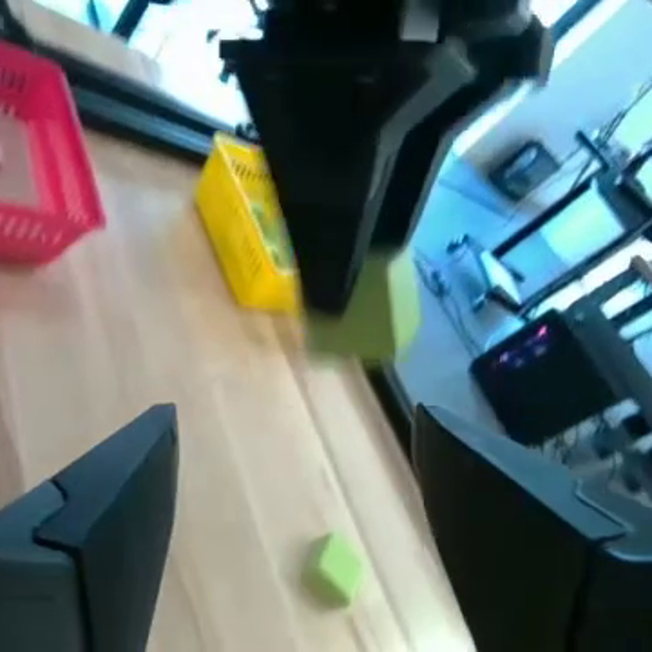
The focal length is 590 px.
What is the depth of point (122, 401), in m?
0.339
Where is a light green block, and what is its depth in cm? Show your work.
Pixel: (334, 571)
Edges: (320, 598), (348, 542)
Apparent span = √((348 - 320)² + (598 - 542)²) = 63 px
Physical span ≈ 3.8 cm
Depth = focal length × physical span / apparent span = 590 × 3.8 / 63 = 35.6 cm
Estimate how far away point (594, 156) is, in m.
3.283
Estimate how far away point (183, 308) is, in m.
0.422
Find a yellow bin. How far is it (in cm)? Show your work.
Pixel: (238, 201)
Edges: (216, 137), (270, 308)
Apparent span = √((270 - 216)² + (308 - 137)²) = 179 px
Physical span ≈ 15.3 cm
Depth = focal length × physical span / apparent span = 590 × 15.3 / 179 = 50.4 cm
